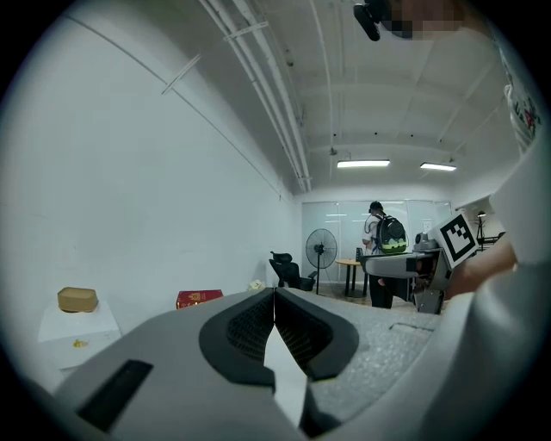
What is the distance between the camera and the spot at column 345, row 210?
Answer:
Approximately 143.1 inches
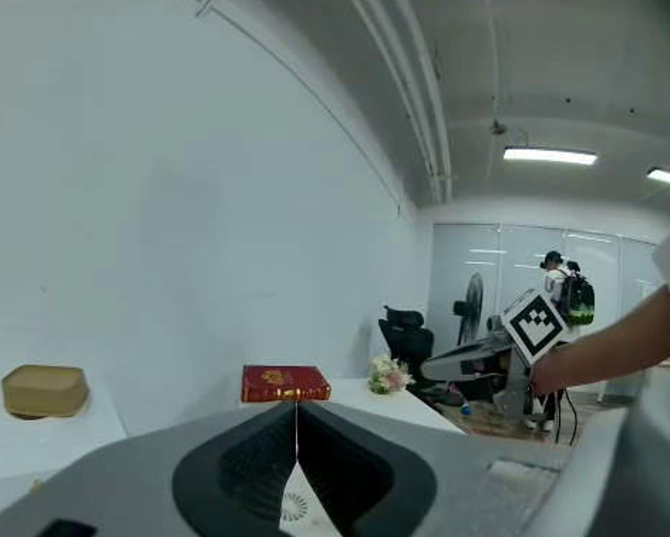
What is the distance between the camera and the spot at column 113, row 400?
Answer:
Approximately 12.4 inches
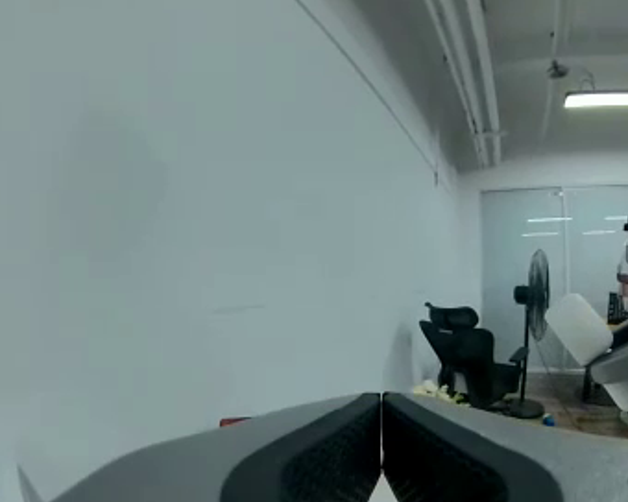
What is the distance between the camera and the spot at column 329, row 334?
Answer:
Approximately 42.2 inches
